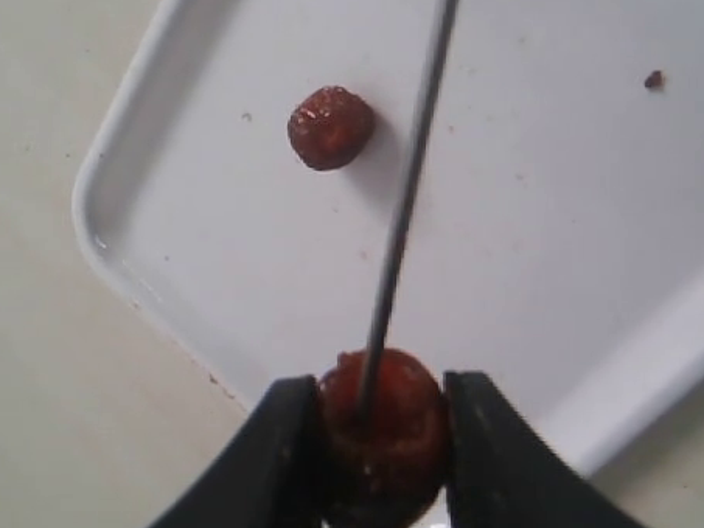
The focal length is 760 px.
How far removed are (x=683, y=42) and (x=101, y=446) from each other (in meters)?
0.266

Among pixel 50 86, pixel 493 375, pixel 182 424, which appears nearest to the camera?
pixel 493 375

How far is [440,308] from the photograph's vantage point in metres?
0.240

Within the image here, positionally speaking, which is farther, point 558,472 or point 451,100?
point 451,100

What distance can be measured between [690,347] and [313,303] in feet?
0.386

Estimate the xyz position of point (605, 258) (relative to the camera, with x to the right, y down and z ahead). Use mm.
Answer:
(71, -2, 214)

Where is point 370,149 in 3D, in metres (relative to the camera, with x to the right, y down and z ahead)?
(0.006, -0.035, 0.234)

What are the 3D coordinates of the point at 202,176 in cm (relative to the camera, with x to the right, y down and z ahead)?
(-5.1, -3.0, 26.4)

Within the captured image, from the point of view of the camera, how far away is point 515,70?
20.9 centimetres

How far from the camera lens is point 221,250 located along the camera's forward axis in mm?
270

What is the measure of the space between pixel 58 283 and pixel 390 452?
0.238 meters

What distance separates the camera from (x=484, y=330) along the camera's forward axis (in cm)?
23.6

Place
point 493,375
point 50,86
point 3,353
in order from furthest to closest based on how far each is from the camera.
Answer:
point 3,353, point 50,86, point 493,375

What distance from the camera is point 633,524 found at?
0.250 feet

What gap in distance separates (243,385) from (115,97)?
111 mm

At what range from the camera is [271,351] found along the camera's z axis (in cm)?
27.4

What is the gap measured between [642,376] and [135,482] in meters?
0.209

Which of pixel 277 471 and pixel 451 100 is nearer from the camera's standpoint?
pixel 277 471

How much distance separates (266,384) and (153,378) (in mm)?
52

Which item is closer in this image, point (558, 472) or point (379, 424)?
point (558, 472)

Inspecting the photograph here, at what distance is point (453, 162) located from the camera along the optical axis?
0.224 meters

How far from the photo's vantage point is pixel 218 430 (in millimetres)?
295

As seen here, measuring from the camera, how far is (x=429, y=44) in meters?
0.213
